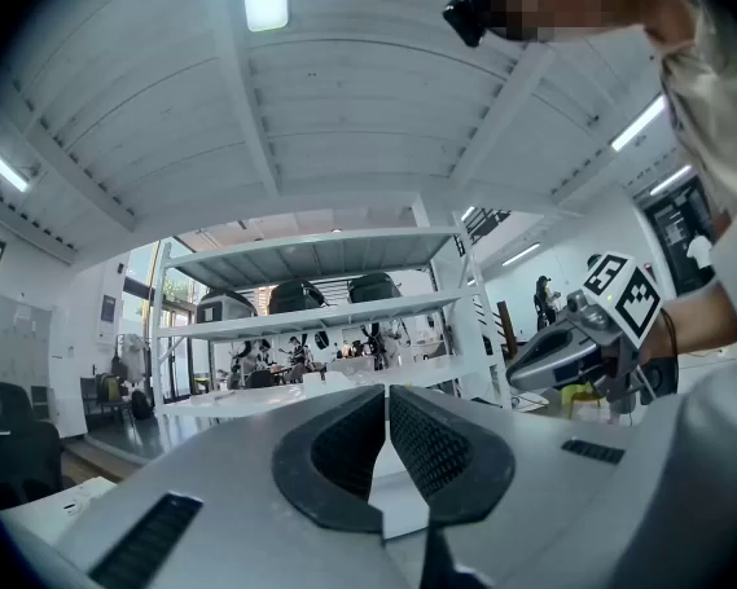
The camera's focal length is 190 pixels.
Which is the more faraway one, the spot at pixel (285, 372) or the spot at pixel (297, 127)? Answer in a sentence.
Checking the spot at pixel (285, 372) against the spot at pixel (297, 127), the farther from the camera turns out to be the spot at pixel (285, 372).
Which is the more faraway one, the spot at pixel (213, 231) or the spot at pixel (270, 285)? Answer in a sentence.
Checking the spot at pixel (213, 231) against the spot at pixel (270, 285), the farther from the camera turns out to be the spot at pixel (213, 231).
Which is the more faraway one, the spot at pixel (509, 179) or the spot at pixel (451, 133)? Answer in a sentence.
Checking the spot at pixel (509, 179) against the spot at pixel (451, 133), the farther from the camera turns out to be the spot at pixel (509, 179).
